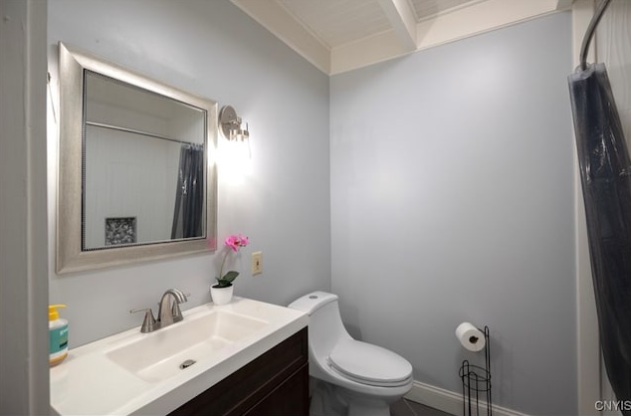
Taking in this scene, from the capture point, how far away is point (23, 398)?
0.24m

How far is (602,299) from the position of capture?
1.05 m

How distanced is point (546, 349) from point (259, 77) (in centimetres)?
202

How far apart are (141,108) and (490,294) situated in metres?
1.86

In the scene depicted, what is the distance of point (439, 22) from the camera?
1.66 m

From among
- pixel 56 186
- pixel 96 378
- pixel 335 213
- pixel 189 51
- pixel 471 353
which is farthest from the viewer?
pixel 335 213

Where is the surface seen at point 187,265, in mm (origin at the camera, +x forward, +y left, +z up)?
(1115, 514, -229)

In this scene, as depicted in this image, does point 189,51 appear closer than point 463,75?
Yes

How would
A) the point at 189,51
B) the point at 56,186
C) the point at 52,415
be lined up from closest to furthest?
the point at 52,415
the point at 56,186
the point at 189,51

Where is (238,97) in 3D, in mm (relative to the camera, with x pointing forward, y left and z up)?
(1347, 375, 538)

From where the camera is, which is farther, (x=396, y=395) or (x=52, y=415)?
(x=396, y=395)

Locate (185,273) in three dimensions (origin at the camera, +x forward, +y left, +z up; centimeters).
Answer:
(110, 52, -26)

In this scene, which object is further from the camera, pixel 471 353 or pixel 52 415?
pixel 471 353

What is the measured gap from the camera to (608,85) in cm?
102

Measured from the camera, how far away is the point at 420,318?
1.69 m

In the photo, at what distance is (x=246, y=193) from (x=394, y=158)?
977 mm

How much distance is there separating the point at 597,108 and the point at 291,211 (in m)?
1.41

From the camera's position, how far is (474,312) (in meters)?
1.55

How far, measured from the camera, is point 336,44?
198 cm

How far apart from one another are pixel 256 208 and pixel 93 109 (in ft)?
2.45

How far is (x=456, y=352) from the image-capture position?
1585mm

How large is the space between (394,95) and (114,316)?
1817 millimetres

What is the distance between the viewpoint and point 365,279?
1872 millimetres
